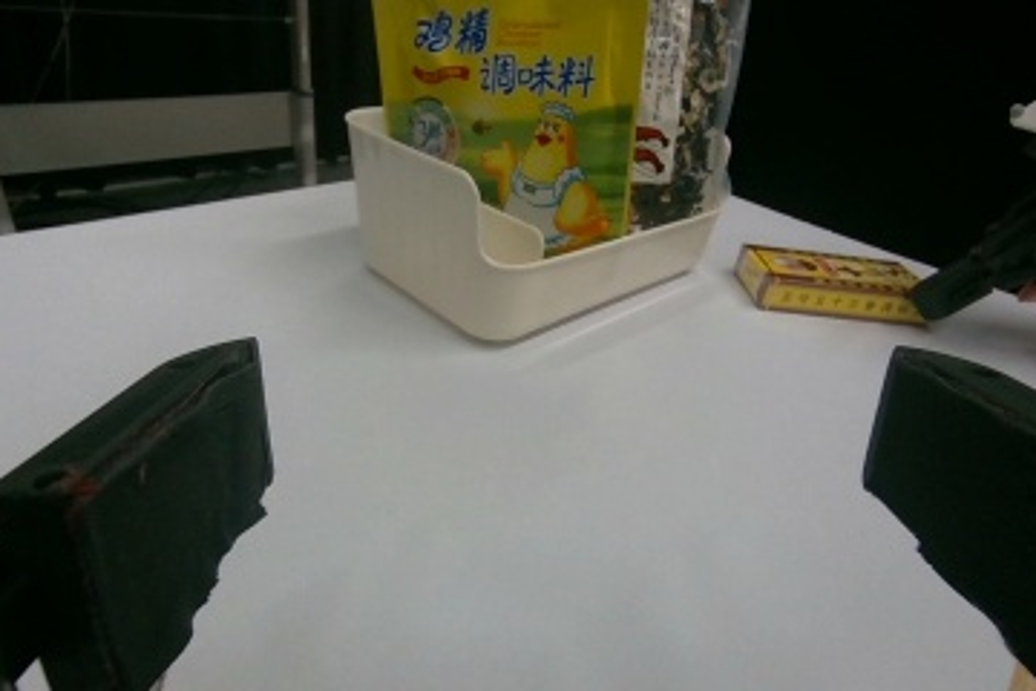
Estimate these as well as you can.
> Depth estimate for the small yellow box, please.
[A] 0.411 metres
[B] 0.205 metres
A
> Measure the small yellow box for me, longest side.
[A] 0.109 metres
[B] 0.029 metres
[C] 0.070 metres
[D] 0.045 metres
A
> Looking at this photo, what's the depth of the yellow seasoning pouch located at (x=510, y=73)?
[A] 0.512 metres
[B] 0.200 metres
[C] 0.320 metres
C
